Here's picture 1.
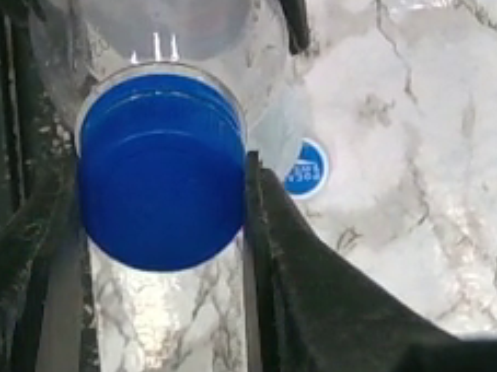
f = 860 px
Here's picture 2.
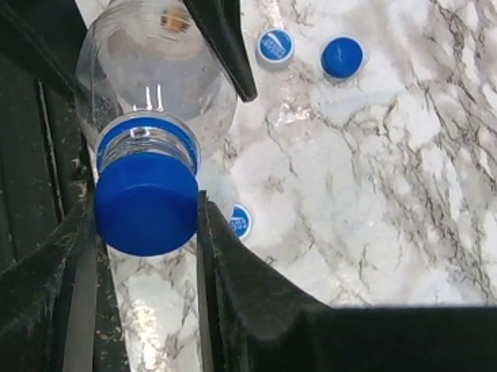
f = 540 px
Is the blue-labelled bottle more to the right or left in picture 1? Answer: left
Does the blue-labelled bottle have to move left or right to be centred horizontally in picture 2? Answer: right
